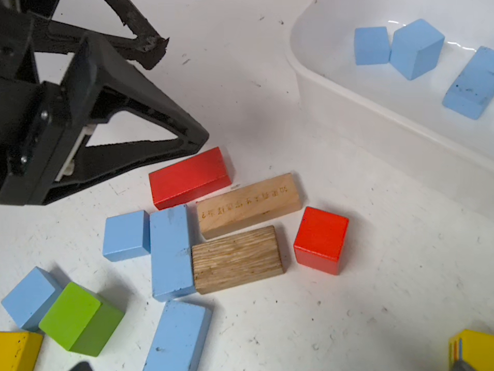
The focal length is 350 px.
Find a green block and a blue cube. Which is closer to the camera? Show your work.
Green block: pixel (82, 320), depth ≈ 21.5 cm
Blue cube: pixel (417, 42), depth ≈ 29.1 cm
Compare the depths: 21.5 < 29.1
Closer: green block
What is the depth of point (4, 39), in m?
0.101
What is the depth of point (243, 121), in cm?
31.5
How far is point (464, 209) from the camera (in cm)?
24.6
